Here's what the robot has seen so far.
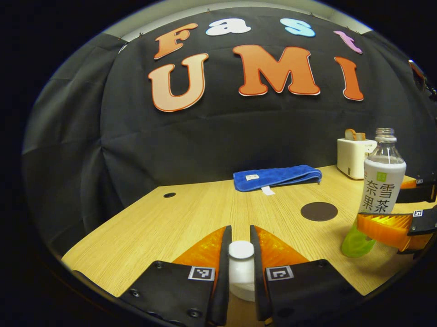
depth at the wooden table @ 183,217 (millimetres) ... 392
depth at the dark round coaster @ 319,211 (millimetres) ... 273
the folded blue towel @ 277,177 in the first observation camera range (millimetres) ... 532
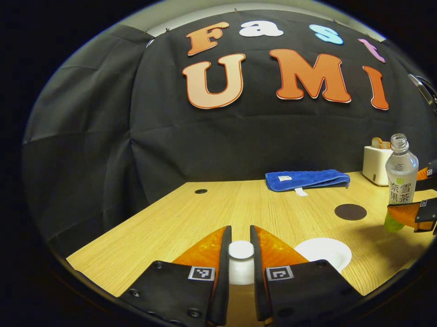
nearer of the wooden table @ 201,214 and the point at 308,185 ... wooden table @ 201,214
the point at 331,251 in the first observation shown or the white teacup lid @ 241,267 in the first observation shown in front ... white teacup lid @ 241,267 in the first observation shown
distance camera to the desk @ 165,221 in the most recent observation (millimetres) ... 363
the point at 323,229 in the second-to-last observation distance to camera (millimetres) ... 208
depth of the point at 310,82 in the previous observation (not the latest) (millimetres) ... 450
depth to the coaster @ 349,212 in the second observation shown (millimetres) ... 242
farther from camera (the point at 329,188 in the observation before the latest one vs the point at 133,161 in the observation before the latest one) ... point at 133,161 in the observation before the latest one
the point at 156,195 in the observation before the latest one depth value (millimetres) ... 617
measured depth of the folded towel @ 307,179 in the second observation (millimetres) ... 501
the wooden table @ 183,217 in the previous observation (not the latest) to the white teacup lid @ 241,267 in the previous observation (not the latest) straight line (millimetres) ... 350
